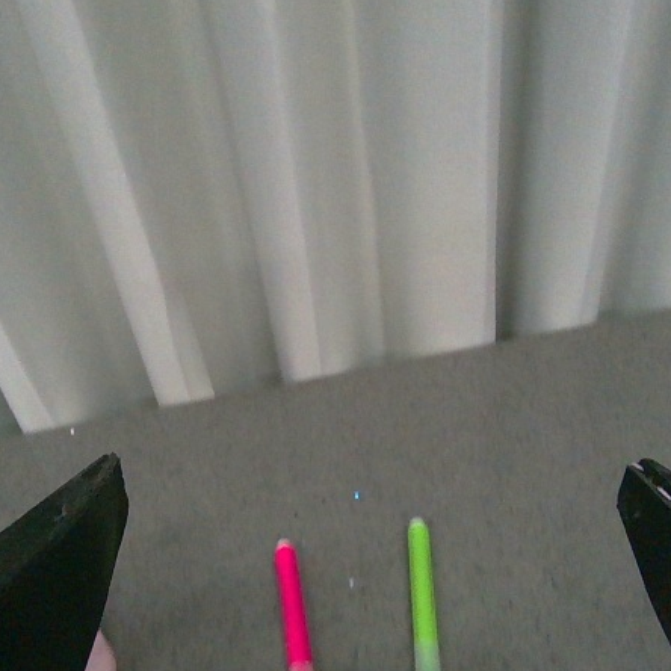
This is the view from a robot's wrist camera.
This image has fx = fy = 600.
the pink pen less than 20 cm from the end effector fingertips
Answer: No.
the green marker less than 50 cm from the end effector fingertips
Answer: Yes.
